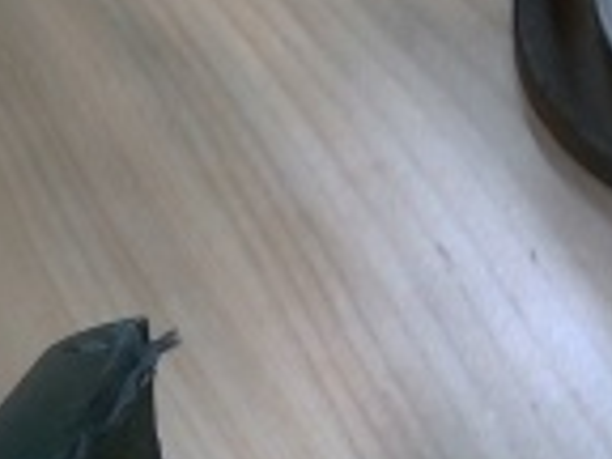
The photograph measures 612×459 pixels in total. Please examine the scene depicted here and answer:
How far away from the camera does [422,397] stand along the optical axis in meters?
0.167

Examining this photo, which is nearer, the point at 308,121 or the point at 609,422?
the point at 609,422

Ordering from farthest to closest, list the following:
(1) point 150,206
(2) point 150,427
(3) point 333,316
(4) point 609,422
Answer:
(1) point 150,206, (3) point 333,316, (4) point 609,422, (2) point 150,427

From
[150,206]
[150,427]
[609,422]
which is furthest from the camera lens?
[150,206]

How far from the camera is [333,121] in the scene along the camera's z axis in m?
0.205

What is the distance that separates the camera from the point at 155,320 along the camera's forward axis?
0.187 m

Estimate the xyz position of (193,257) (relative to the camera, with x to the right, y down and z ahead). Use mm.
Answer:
(-23, 6, 193)

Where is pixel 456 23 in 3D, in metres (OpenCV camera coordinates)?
(0.034, -0.046, 0.214)

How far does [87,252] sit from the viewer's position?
20.0 centimetres

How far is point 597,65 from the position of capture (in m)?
0.185

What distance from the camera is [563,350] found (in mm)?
167

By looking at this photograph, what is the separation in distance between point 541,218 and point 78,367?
116 millimetres

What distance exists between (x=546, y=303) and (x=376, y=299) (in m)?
0.032

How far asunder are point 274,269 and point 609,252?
2.59 inches

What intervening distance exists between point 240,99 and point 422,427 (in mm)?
89

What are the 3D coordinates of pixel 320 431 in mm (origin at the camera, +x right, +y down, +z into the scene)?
(3, 37, 167)

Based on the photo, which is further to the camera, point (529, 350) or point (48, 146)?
point (48, 146)

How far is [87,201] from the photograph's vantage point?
20.7 cm

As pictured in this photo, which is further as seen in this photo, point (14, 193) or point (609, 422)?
point (14, 193)

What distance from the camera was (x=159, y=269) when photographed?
19.4cm

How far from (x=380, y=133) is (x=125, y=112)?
60mm

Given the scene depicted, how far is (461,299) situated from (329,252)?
0.095 ft

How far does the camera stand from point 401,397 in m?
0.168
